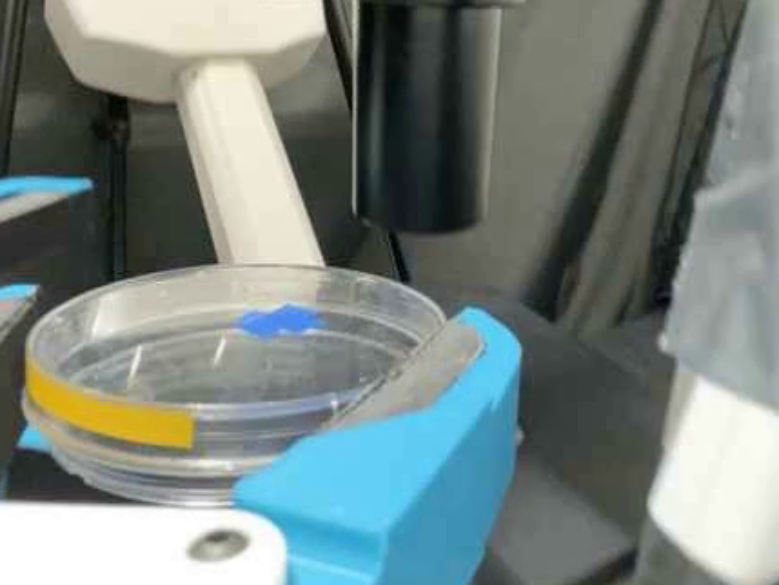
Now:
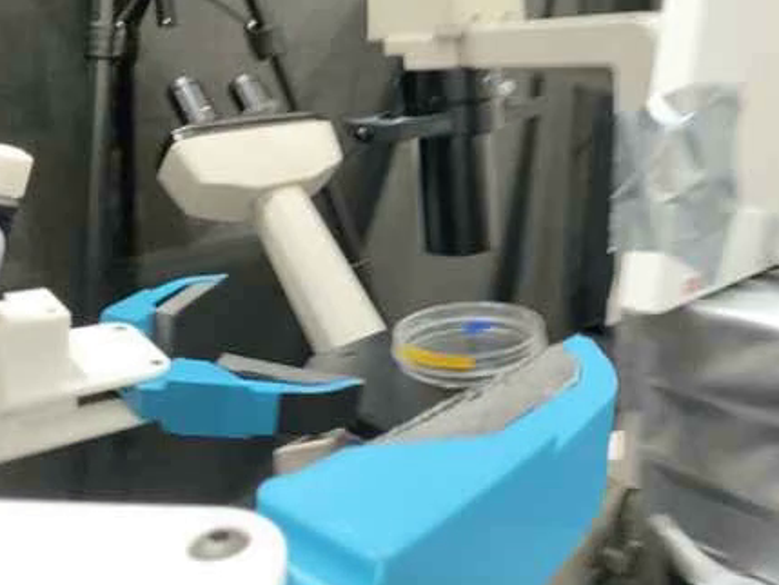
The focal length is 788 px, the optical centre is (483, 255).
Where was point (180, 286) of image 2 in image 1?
[0, 194]
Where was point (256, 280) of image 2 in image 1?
hidden
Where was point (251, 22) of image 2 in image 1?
out of view
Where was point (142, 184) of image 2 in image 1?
hidden
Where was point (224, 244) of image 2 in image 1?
hidden
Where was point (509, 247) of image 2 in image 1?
[589, 180]
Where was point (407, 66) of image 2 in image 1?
out of view
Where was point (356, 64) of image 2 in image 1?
out of view
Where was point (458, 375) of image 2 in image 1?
hidden
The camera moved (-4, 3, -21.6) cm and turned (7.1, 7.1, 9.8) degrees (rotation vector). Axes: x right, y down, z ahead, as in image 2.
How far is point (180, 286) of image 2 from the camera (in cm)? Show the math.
Same point in image 1: (0, 194)
Lens distortion: too large to triangulate
Depth by eye ≈ 52.0 cm
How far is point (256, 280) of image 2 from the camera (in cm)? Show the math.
Same point in image 1: hidden, so can't triangulate
Depth by eye ≈ 103.1 cm
